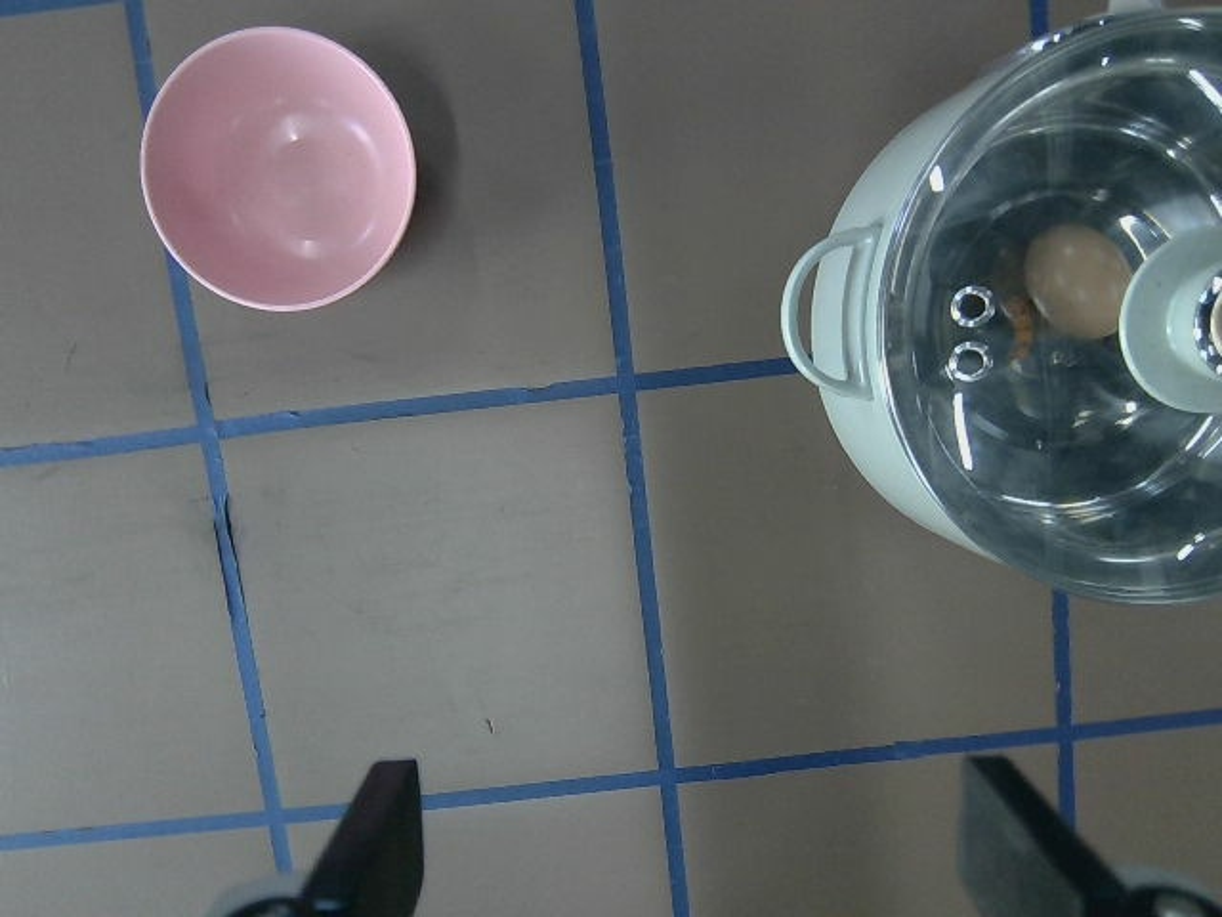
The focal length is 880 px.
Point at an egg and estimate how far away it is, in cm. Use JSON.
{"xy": [1075, 272], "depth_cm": 41.3}
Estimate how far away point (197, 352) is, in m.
0.498
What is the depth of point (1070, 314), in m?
0.421
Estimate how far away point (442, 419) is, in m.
0.504
